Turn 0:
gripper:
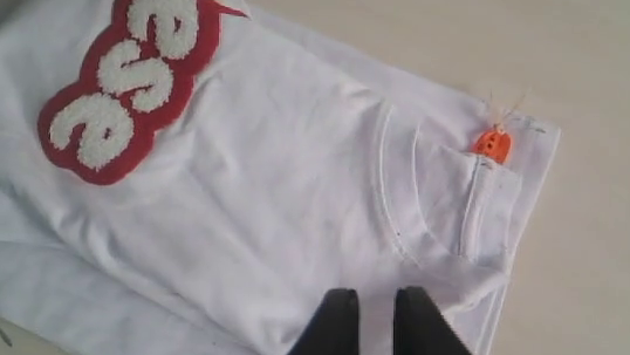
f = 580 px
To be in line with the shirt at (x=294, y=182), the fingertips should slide 4 cm left.
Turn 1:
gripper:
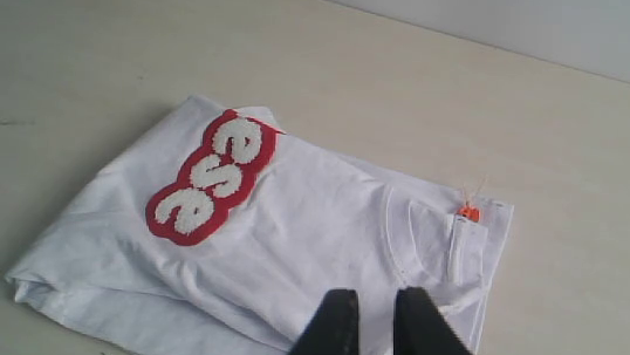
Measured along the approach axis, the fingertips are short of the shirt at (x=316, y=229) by 30 cm.
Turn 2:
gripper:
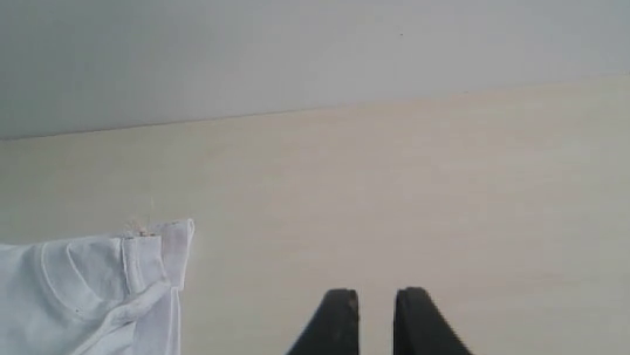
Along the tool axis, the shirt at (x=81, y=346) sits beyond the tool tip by 17 cm.
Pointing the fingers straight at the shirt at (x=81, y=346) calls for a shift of 16 cm left and 13 cm down.
